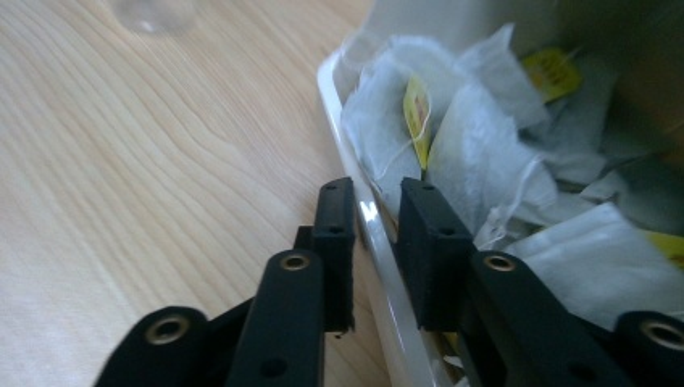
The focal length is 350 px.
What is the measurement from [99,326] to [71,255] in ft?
0.11

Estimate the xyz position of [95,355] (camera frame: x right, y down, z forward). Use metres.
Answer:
(-0.088, 0.058, 0.125)

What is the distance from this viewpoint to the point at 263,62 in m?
0.22

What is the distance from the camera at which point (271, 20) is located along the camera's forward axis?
0.25 metres

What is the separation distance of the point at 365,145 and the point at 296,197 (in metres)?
0.05

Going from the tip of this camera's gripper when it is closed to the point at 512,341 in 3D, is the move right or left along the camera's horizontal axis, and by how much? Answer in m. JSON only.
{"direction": "right", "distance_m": 0.017}

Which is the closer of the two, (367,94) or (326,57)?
(367,94)

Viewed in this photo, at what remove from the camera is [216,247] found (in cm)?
15.4

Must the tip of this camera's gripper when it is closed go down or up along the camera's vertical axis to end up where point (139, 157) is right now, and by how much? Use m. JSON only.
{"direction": "up", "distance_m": 0.024}

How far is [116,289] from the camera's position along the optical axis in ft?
0.45

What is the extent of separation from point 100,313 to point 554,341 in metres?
0.15

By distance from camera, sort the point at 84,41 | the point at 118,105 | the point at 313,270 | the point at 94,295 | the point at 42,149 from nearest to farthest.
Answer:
the point at 313,270 < the point at 94,295 < the point at 42,149 < the point at 118,105 < the point at 84,41

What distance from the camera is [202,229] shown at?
157 millimetres

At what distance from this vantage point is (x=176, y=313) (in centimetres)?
6.0

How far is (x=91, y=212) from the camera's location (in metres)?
0.15

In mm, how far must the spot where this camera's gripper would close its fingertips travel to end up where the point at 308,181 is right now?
74

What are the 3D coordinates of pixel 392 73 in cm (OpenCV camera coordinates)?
(2.1, -5.0, 14.5)

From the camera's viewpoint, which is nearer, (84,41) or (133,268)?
(133,268)

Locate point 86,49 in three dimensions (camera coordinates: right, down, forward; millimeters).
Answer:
(-148, -83, 201)

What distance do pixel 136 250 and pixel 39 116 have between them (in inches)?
3.62

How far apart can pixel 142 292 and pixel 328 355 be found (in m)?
0.08

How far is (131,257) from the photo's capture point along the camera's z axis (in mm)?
145

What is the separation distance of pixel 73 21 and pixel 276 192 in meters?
0.17

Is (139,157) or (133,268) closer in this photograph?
(133,268)

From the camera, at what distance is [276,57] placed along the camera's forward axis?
22.7 centimetres

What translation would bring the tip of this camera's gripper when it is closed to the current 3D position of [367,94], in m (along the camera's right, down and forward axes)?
(0.001, -0.046, 0.029)

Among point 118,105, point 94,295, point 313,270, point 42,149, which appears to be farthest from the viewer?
point 118,105
